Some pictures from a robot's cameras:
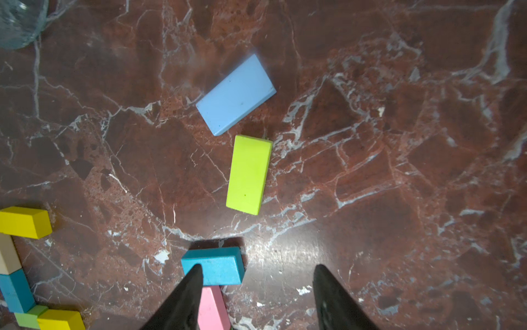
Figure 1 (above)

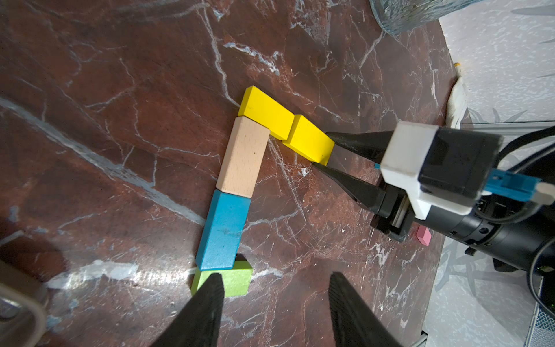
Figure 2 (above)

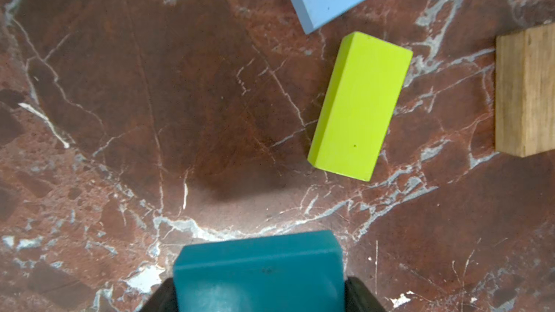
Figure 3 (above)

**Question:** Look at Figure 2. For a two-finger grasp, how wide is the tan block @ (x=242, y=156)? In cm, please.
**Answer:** 3.2 cm

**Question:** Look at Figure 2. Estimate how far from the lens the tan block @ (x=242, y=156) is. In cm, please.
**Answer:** 16.0 cm

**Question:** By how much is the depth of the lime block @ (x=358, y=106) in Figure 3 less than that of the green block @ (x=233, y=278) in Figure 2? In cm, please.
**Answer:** 5.7 cm

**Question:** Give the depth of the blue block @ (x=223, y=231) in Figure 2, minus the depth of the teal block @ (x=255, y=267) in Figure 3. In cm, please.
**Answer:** 7.5 cm

